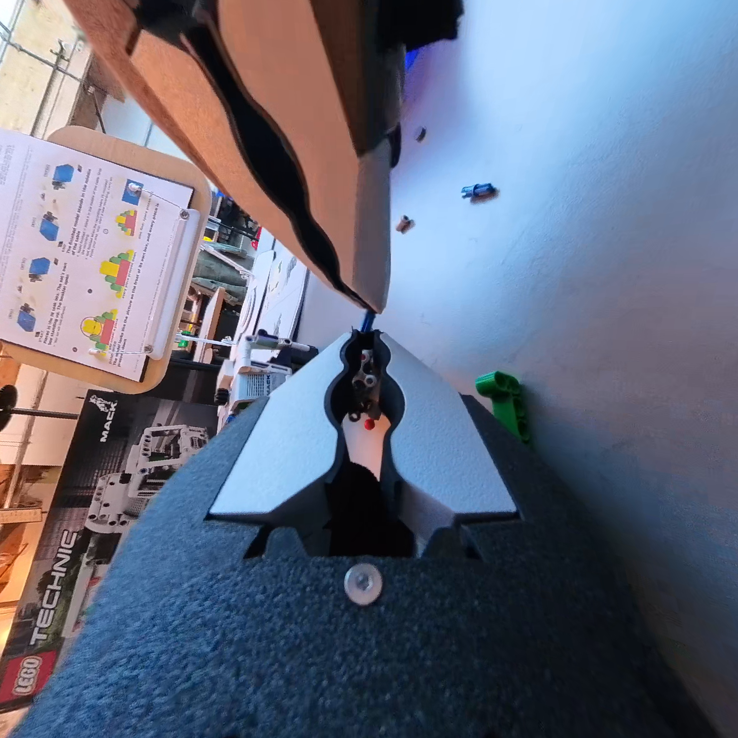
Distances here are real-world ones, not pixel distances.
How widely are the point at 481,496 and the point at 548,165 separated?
0.129 metres

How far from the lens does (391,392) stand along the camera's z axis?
0.102m

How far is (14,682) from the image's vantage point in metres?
0.343

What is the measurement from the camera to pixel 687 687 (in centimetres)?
6.6

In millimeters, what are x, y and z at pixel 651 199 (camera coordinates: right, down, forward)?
(83, -50, 91)

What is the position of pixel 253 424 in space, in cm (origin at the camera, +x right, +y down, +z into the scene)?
(-3.2, 1.5, 8.6)

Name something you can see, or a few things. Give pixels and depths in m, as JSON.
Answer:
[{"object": "tabletop", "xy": [599, 279], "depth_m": 0.098}]

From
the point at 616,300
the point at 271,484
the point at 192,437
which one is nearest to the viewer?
the point at 271,484

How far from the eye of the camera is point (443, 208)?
170mm

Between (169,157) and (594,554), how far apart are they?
58.9cm

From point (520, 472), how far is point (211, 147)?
0.128 meters

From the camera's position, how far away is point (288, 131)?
0.080 m

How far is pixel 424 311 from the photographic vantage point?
166 millimetres

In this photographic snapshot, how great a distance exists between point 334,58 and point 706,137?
100 mm

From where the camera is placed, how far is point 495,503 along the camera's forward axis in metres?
0.066

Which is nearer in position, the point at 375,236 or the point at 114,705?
the point at 114,705

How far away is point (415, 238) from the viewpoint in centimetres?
18.6

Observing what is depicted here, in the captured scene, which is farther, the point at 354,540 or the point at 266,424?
the point at 354,540
